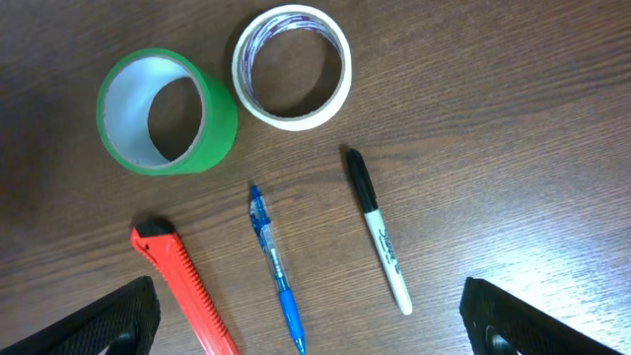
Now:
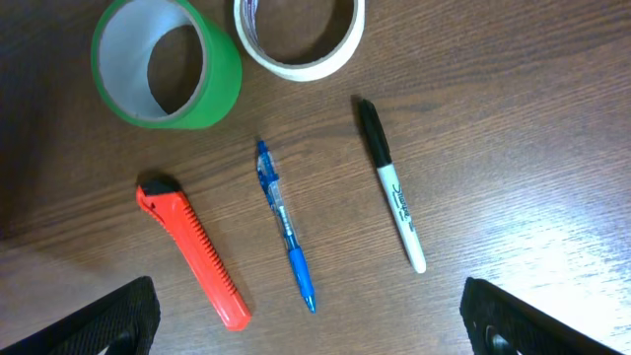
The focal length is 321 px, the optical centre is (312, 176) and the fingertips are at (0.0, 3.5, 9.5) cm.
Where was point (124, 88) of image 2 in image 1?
[126, 137]
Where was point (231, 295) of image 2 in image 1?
[221, 337]
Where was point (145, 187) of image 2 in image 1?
[140, 229]
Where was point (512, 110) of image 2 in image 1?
[488, 160]
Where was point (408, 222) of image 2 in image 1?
[394, 265]
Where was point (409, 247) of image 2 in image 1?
[396, 288]
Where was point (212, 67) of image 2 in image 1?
[210, 119]
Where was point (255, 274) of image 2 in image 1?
[246, 315]
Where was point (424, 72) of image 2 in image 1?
[406, 124]
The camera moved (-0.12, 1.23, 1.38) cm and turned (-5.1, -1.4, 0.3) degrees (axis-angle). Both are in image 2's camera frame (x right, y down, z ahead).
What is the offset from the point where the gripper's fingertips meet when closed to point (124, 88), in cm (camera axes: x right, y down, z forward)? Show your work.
Match in image 1: (126, 137)
Lens distortion: small
With the camera's turn undone = (126, 137) rotated by (5.1, 1.4, -0.3) degrees = (133, 109)
Disparity in y = 109 - 88 = 21 px
Pixels from centre = 109 - 176 = -67 px
Depth = (focal length × move down - pixels from centre × move ahead) / disparity = (321 × 1.23 - (-67) × 1.38) / 21 = (394.83 - (-92.46)) / 21 = 487.29 / 21 = 23.2 cm
Right of the camera ≈ -13.7 cm
Down from the camera ≈ -6.5 cm
Offset = (right, down, depth) - fingertips = (-13.7, -6.5, 23.2) - (0.0, 3.5, 9.5) = (-13.7, -10.0, 13.7) cm
Between the fingers? no
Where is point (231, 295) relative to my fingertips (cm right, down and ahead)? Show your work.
Match in image 1: (221, 337)
Lens distortion: small
With the camera's turn undone = (221, 337) rotated by (5.1, 1.4, -0.3) degrees = (234, 302)
Disparity in y = 302 - 295 = 7 px, too small to triangulate
Depth ≈ 26.8 cm
Right of the camera = (x - centre x) × depth / focal length = (231 - 312) × 26.8 / 321 = -6.8 cm
Down from the camera = (y - centre y) × depth / focal length = (295 - 176) × 26.8 / 321 = 9.9 cm
Offset = (right, down, depth) - fingertips = (-6.8, 9.9, 26.8) - (0.0, 3.5, 9.5) = (-6.8, 6.4, 17.3) cm
Between the fingers? no
